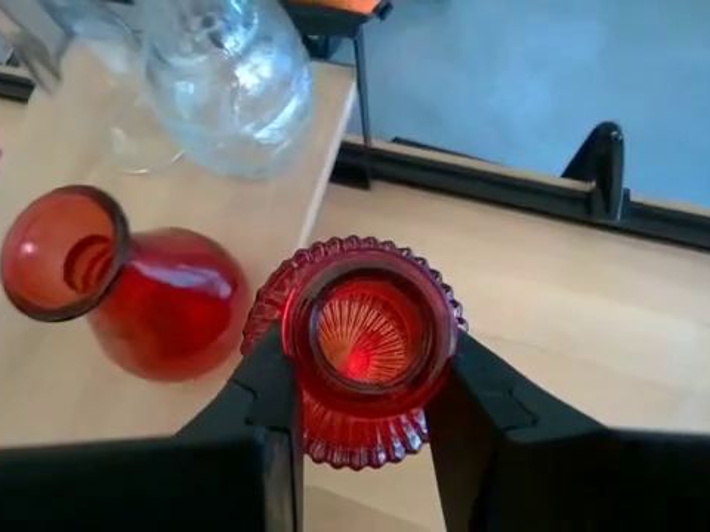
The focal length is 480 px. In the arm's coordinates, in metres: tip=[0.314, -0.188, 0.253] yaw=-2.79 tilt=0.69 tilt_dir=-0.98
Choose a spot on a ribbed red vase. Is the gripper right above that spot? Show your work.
Ribbed red vase: at (355, 340)
Where the gripper would land: (356, 343)
Offset right in the picture ≈ 0.002 m
Offset up in the picture ≈ -0.002 m
Picture right, in the arm's axes = (cos(yaw), sin(yaw)) = (cos(-2.79), sin(-2.79)) = (-0.939, -0.344)
Picture up, in the arm's axes = (-sin(yaw), cos(yaw)) = (0.344, -0.939)
Move = offset right × picture right + offset up × picture up = 0.002 × (-0.939, -0.344) + (-0.002) × (0.344, -0.939) = (-0.003, 0.001) m
Goal = tip + move = (0.314, -0.188) + (-0.003, 0.001) = (0.311, -0.187) m
Length of the move = √((-0.003)² + 0.001²) = 0.003 m
Lined up (within 0.02 m)? 0.003 < 0.02, so yes
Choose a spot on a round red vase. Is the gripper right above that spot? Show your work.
Round red vase: at (159, 302)
Where the gripper would land: (356, 343)
Offset right in the picture ≈ -0.070 m
Offset up in the picture ≈ 0.021 m
Picture right, in the arm's axes = (cos(yaw), sin(yaw)) = (cos(-2.79), sin(-2.79)) = (-0.939, -0.344)
Picture up, in the arm's axes = (-sin(yaw), cos(yaw)) = (0.344, -0.939)
Move = offset right × picture right + offset up × picture up = -0.070 × (-0.939, -0.344) + 0.021 × (0.344, -0.939) = (0.073, 0.004) m
Goal = tip + move = (0.314, -0.188) + (0.073, 0.004) = (0.387, -0.184) m
Length of the move = √(0.073² + 0.004²) = 0.073 m
Lined up (within 0.02 m)? 0.073 ≥ 0.02, so no
